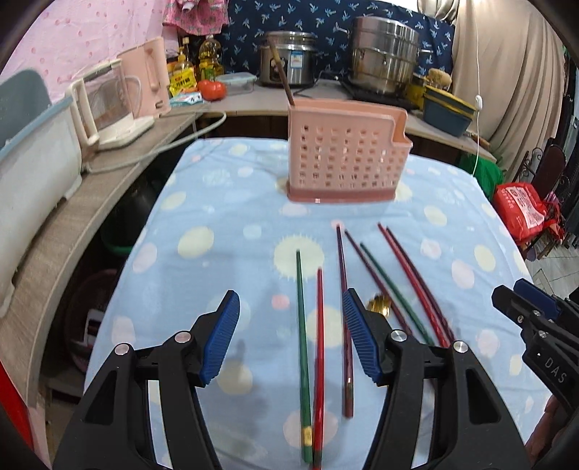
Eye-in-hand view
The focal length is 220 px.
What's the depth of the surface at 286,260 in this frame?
Roughly 10.5 inches.

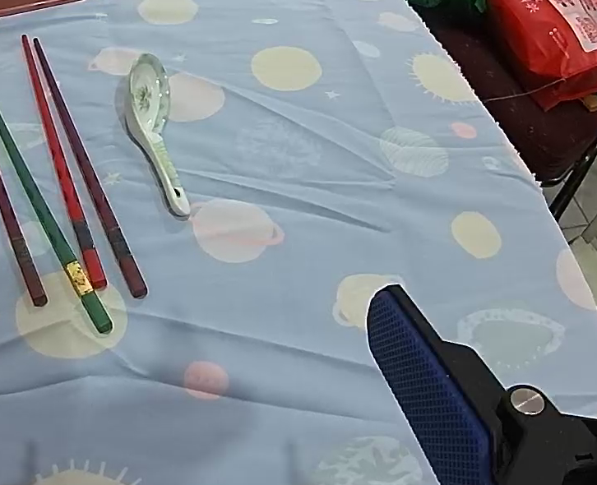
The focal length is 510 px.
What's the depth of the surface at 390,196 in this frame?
Roughly 12.0 inches.

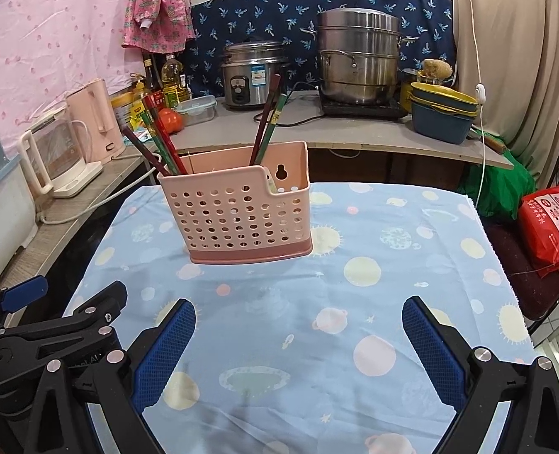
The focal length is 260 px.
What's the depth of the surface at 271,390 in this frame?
Roughly 8.7 inches.

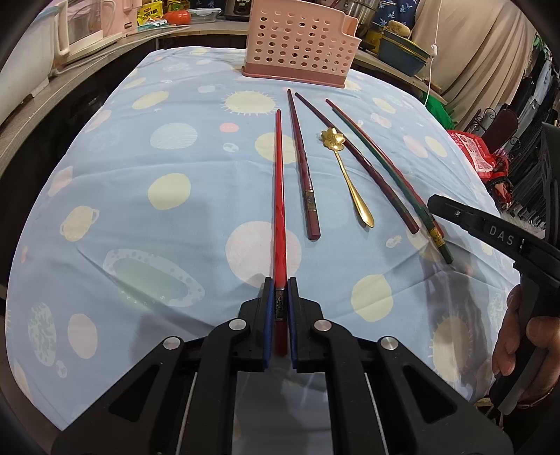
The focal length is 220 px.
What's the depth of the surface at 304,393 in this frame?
Roughly 3.7 inches.

